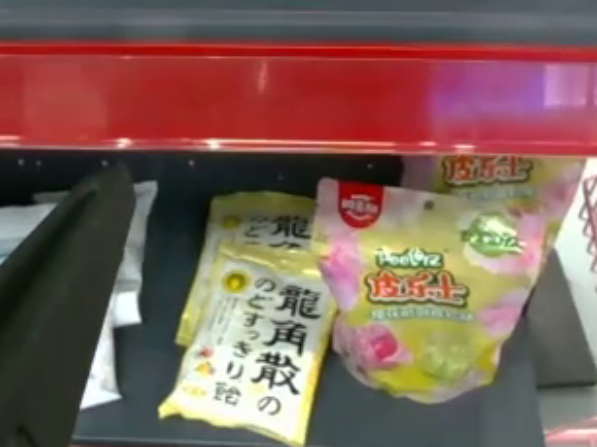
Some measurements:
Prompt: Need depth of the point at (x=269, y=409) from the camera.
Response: It's about 56.1cm away.

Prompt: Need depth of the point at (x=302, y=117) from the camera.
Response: It's about 23.5cm away.

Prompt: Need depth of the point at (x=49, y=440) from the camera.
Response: It's about 8.9cm away.

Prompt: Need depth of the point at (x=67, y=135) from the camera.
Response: It's about 24.6cm away.

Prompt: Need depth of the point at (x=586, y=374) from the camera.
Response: It's about 110.0cm away.

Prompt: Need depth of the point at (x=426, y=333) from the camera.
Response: It's about 51.9cm away.

